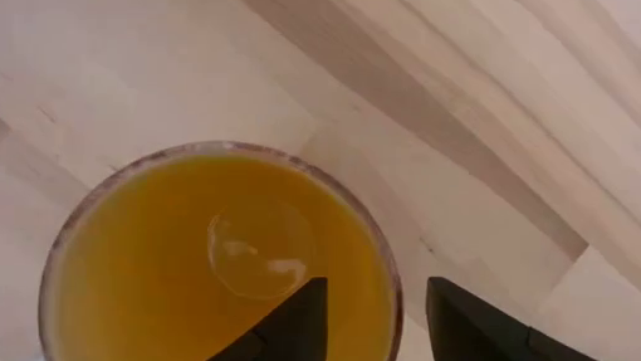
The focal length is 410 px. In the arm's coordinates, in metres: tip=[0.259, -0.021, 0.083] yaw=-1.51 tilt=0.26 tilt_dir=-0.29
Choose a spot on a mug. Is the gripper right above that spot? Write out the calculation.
Mug: pixel (218, 289)
Where the gripper would land: (347, 235)
Error right in the image ~ -0.061 m
Error up in the image ~ -0.022 m
Image right, in the arm's axes = (cos(yaw), sin(yaw)) = (cos(-1.51), sin(-1.51)) = (0.061, -0.998)
Image up, in the arm's axes = (-sin(yaw), cos(yaw)) = (0.998, 0.061)
Move = error right * image right + error up * image up = -0.061 * (0.061, -0.998) + (-0.022) * (0.998, 0.061) = (-0.026, 0.060) m
Target = tip + move = (0.259, -0.021) + (-0.026, 0.060) = (0.233, 0.039) m
Length of the move = sqrt((-0.026)**2 + 0.060**2) = 0.065 m
Lined up (within 0.02 m)? 0.065 >= 0.02, so no
